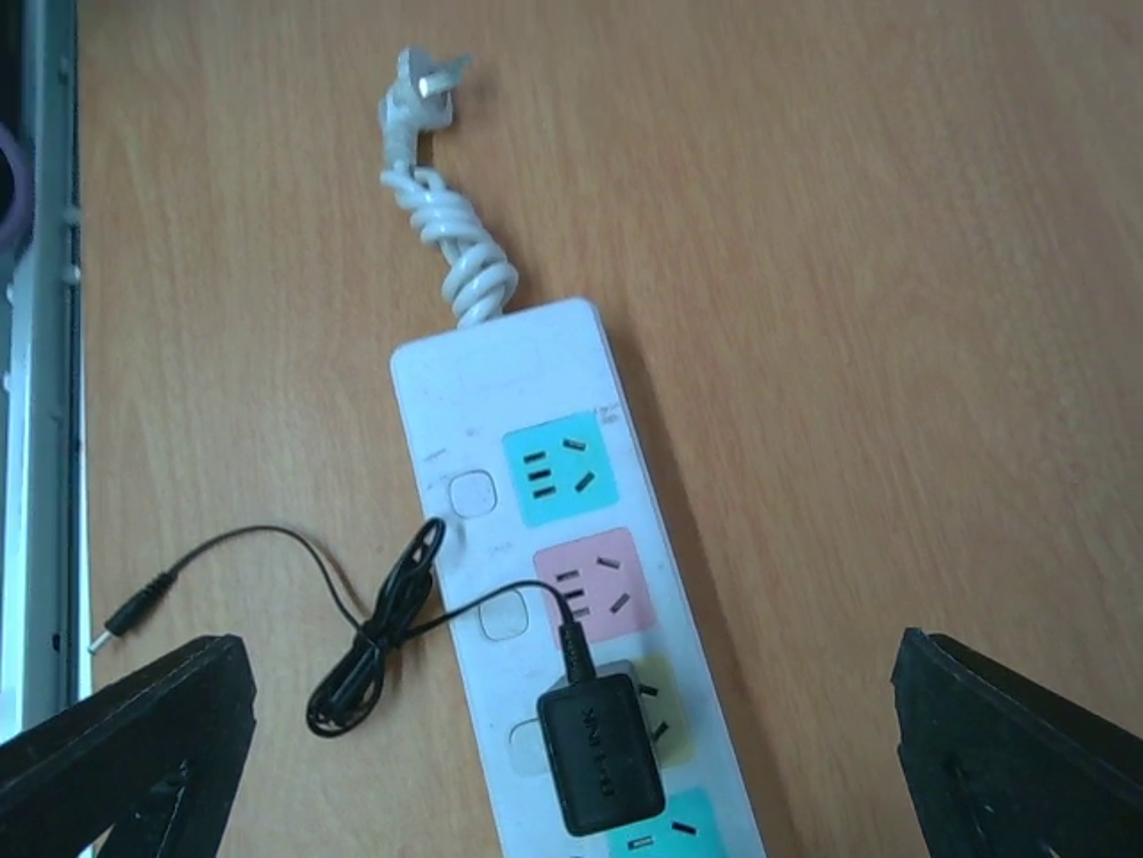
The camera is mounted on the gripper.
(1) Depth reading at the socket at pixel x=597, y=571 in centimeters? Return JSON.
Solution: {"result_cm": 23.4}
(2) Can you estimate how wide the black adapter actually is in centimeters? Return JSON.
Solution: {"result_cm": 2.6}
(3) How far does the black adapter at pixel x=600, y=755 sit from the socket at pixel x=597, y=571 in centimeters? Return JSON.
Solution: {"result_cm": 6.8}
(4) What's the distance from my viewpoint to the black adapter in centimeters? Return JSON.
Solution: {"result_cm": 17.5}
